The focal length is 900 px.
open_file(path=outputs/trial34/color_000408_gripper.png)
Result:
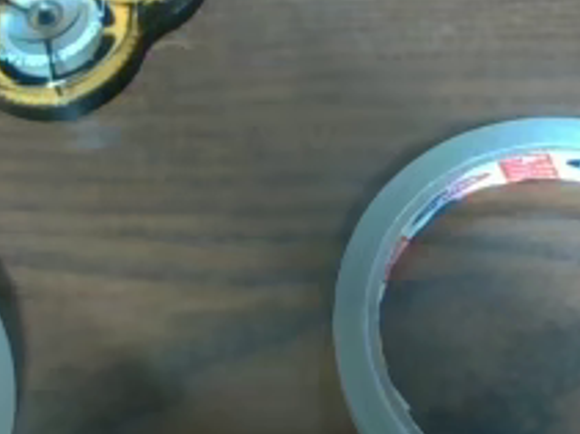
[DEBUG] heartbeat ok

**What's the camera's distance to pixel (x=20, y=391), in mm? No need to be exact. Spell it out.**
one hundred ninety-five millimetres

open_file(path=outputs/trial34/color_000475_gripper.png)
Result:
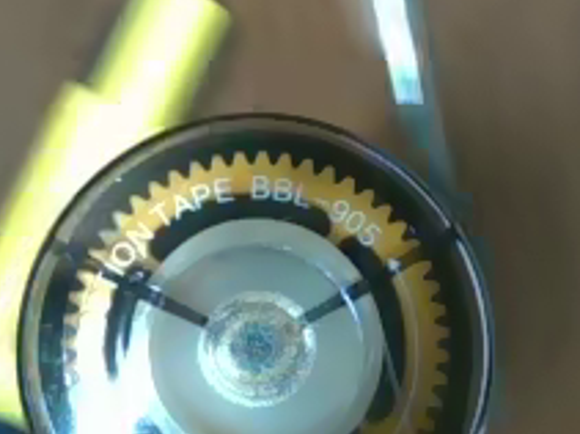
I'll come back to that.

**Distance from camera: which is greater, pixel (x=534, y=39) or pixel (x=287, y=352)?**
pixel (x=534, y=39)

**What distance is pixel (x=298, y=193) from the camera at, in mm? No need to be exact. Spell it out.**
eighty-seven millimetres

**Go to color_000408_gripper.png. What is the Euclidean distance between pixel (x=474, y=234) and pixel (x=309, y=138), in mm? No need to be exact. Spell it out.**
forty-five millimetres

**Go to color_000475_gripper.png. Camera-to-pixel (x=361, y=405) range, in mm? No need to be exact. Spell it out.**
eighty-one millimetres

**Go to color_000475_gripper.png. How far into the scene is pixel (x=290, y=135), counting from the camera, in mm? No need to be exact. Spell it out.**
eighty-nine millimetres

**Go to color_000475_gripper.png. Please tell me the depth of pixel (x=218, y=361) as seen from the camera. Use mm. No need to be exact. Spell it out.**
eighty-one millimetres

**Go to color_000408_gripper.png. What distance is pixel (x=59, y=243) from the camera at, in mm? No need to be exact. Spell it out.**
two hundred eight millimetres

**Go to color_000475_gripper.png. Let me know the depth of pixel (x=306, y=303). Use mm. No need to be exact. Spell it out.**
eighty-three millimetres

